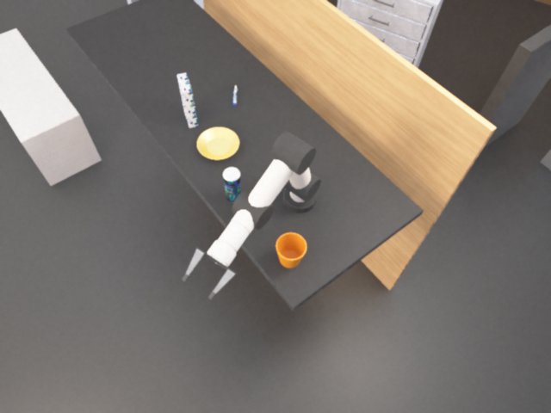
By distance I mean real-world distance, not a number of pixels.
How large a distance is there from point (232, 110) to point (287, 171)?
60.5 centimetres

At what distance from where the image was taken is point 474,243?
2.485 metres

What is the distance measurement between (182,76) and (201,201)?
1091mm

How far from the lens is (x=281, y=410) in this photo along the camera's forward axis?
6.580 ft

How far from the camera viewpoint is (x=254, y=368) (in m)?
2.098

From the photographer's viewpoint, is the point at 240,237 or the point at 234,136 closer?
the point at 240,237

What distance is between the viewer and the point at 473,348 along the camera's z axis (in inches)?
85.74

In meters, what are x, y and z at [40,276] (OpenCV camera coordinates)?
(-1.199, 0.357, 2.310)

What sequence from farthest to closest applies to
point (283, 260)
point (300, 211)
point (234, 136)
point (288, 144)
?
point (234, 136), point (300, 211), point (283, 260), point (288, 144)

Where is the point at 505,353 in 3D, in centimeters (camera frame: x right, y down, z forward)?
(110.1, 70.2, 216.9)

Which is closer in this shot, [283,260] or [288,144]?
[288,144]

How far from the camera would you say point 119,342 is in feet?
7.033

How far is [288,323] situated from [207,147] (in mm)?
1024

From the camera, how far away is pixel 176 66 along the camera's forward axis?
73.27 inches

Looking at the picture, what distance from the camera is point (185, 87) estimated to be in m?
1.550

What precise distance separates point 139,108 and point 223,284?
853 millimetres

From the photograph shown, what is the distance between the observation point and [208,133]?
1.653 meters

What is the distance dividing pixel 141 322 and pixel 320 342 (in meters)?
0.870

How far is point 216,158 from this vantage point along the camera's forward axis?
62.39 inches

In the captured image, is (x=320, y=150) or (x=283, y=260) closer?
(x=283, y=260)

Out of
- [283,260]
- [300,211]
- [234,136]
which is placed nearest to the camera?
[283,260]

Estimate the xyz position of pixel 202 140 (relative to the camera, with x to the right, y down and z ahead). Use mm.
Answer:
(-262, -238, 1637)

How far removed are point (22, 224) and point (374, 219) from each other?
1.960m
